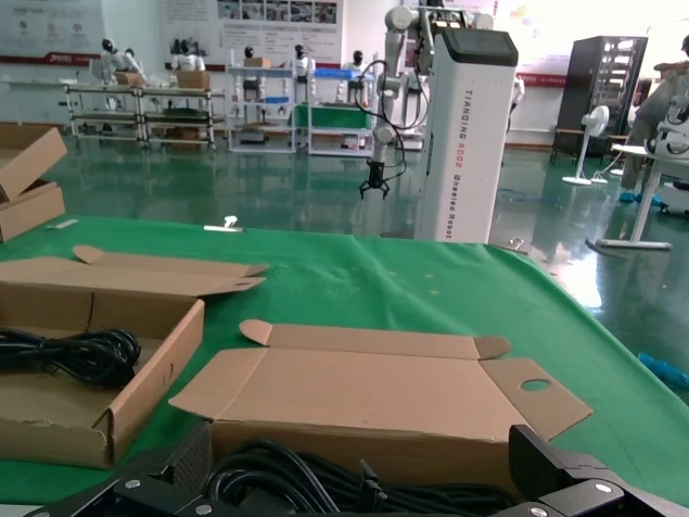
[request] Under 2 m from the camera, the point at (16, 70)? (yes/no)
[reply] no
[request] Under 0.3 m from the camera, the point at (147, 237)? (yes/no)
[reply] no
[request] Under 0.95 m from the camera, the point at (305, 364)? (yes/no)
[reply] yes
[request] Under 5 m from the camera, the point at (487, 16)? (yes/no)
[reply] yes
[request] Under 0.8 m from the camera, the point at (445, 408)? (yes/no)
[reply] yes
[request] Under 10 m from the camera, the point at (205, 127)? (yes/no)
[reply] yes
